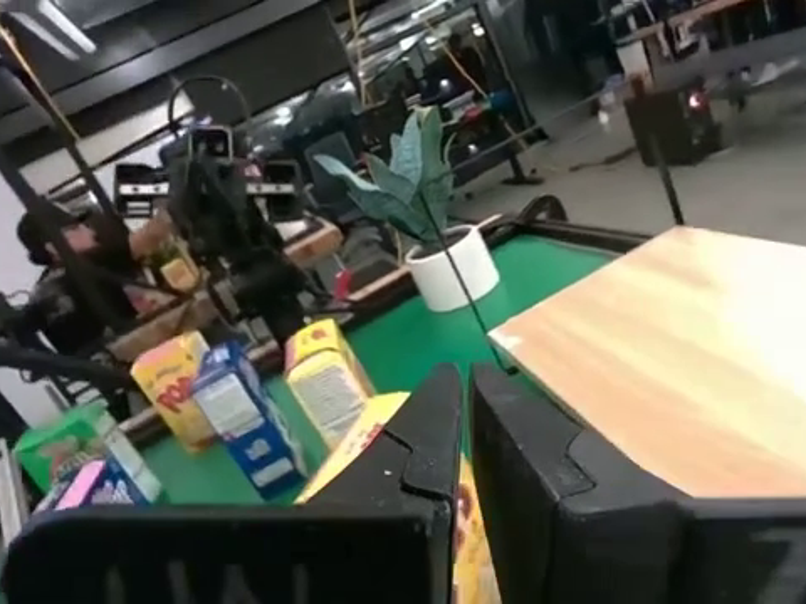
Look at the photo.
Q1. Determine whether the wooden board at (751, 354) must move left or right to become horizontally centred in the image.
A1. left

Q2. Say right or left: where are the gripper jaws relative to the blue cereal box at (232, 396) in the photo?
A2. right

Q3. Is the blue cereal box at (232, 396) a place that the wooden board at (751, 354) reaches by moving closer to the camera or farther from the camera?
A3. farther

Q4. Which vertical direction in the image leads the gripper toward the blue cereal box at (232, 396)?
A4. down

